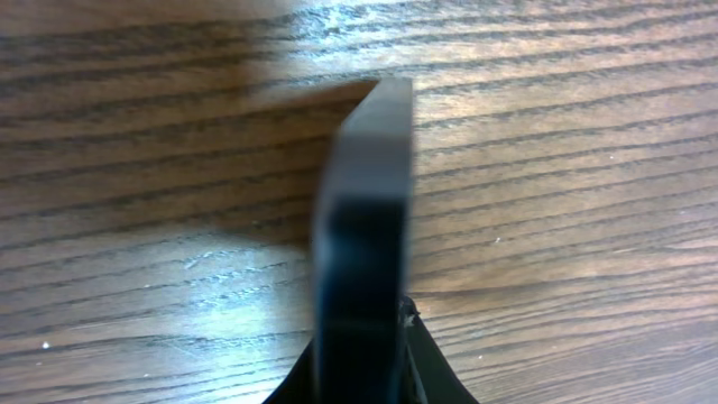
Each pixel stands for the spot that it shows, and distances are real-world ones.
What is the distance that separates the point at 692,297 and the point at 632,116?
0.125 meters

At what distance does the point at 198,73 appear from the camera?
0.263 ft

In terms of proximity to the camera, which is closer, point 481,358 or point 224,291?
point 224,291

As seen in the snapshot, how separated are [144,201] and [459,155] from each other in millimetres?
86

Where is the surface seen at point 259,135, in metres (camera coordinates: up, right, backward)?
(0.017, -0.025, -0.089)

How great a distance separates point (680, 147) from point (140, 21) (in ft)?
0.587

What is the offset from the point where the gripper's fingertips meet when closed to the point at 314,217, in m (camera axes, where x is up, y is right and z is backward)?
(0.030, -0.012, -0.007)

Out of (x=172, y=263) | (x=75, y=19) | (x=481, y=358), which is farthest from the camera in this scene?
(x=481, y=358)

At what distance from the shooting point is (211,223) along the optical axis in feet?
0.309

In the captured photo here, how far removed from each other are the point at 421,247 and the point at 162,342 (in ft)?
0.269

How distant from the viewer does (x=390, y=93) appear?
94 mm

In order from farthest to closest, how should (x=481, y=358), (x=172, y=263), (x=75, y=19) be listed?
1. (x=481, y=358)
2. (x=172, y=263)
3. (x=75, y=19)

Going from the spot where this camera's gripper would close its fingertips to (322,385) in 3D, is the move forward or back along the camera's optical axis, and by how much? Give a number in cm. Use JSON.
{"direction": "back", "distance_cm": 3.8}

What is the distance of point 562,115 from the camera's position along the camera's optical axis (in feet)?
0.375

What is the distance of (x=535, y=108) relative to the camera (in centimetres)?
11.0

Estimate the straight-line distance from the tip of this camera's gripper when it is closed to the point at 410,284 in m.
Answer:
0.034

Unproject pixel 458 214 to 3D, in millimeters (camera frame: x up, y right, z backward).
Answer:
(-4, 32, -118)

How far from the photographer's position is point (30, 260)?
8.5cm

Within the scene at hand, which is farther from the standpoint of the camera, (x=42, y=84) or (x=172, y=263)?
(x=172, y=263)

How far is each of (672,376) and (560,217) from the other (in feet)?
0.547

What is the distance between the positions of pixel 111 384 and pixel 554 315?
0.163 metres

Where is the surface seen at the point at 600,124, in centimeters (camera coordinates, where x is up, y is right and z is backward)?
(2.6, 8.0, -12.1)

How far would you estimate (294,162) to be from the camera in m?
0.095

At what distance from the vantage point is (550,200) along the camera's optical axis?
0.127 meters

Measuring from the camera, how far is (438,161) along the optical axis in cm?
10.7

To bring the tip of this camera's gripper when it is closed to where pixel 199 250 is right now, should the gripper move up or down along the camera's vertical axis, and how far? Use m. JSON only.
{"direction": "up", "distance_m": 0.021}

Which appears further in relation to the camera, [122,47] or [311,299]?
[311,299]
